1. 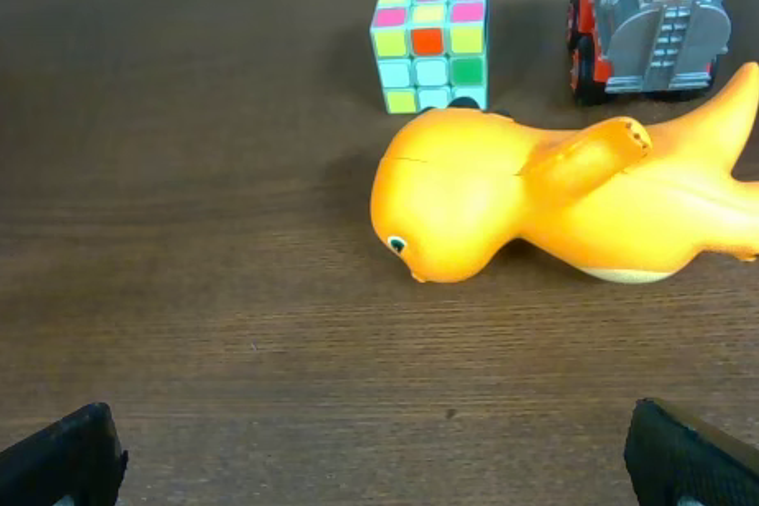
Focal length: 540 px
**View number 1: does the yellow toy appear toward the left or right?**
right

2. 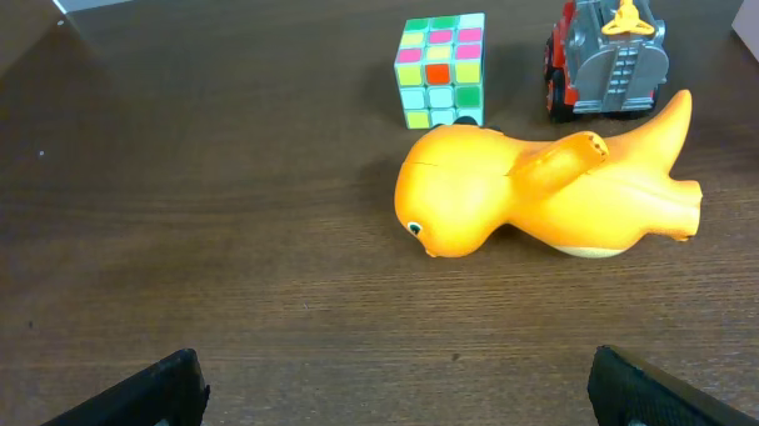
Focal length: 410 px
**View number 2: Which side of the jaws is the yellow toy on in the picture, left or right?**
right

